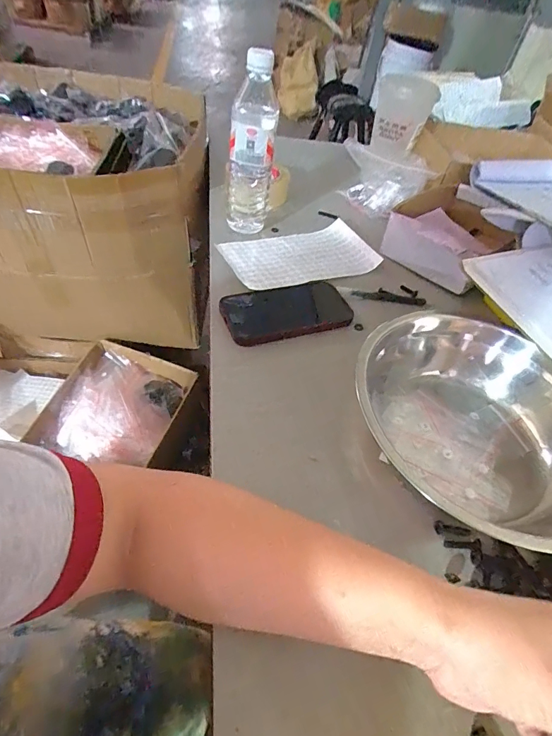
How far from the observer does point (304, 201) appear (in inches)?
28.62

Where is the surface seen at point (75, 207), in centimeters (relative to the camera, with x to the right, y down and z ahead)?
(-30.3, -24.3, 60.4)

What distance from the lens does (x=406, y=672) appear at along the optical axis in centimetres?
28.0

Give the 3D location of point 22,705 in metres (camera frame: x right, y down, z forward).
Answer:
(-0.237, 0.317, 0.374)

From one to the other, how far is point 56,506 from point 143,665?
1.007ft

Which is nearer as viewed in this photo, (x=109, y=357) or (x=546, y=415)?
(x=546, y=415)

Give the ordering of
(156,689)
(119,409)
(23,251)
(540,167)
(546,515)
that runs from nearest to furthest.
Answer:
(546,515) → (156,689) → (540,167) → (23,251) → (119,409)

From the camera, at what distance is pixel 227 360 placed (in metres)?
0.450

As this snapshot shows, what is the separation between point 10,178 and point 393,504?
65.1 cm

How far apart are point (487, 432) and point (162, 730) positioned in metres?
0.461

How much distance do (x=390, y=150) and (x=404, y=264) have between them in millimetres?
326

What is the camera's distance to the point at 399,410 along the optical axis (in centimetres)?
42.3

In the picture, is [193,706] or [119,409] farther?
[119,409]

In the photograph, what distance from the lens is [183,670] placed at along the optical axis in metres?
0.433

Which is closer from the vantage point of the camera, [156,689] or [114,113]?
[156,689]

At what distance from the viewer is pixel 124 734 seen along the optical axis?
39.7 cm

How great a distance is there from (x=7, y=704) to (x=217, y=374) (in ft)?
1.194

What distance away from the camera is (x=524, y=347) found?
1.314 feet

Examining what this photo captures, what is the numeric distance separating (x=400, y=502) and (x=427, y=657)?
0.514 ft

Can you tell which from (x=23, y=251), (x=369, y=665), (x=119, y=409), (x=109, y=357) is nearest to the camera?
(x=369, y=665)

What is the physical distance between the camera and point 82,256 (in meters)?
0.674

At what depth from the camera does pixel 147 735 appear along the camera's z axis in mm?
407

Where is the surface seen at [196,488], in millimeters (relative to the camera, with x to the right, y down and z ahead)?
(-56, 84, 280)
